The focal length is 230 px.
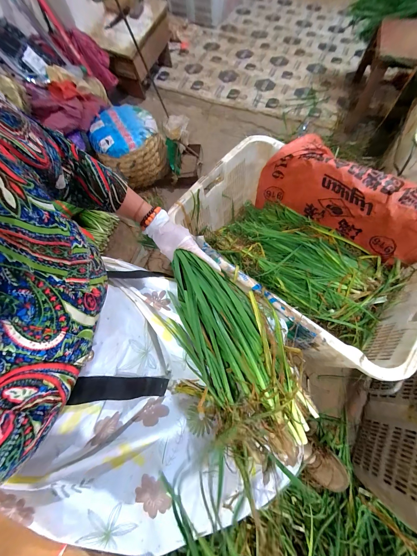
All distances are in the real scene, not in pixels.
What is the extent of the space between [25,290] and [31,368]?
0.210 ft

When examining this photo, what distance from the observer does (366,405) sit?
739mm

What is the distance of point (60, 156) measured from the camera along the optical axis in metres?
0.304

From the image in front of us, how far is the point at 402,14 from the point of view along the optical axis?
1.081 metres

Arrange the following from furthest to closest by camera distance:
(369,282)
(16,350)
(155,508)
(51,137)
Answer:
(369,282) > (155,508) > (51,137) > (16,350)

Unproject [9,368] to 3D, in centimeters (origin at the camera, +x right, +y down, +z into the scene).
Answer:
(-15.4, 7.0, 17.7)

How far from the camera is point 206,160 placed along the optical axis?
59.34 inches

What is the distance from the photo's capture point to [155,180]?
1.144 meters

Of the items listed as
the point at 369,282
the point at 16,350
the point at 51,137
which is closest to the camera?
the point at 16,350

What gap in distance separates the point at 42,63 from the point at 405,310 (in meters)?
1.604

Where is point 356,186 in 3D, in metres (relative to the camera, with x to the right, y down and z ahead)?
(0.439, -0.270, 0.678)

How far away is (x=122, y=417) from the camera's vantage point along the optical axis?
0.365 m

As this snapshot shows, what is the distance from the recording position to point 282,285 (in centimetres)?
75.8

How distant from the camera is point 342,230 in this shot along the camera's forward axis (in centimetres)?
83.5

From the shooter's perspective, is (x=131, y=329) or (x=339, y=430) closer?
(x=131, y=329)

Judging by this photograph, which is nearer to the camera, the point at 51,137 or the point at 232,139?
the point at 51,137

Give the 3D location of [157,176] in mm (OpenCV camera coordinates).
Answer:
(-256, -509, 1148)

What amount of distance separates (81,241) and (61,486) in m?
0.386

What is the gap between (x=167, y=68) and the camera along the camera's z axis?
1.642 meters

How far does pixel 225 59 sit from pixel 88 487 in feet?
7.861

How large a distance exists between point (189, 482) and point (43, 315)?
376mm

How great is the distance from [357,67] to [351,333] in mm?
2109

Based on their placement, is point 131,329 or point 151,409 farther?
point 151,409
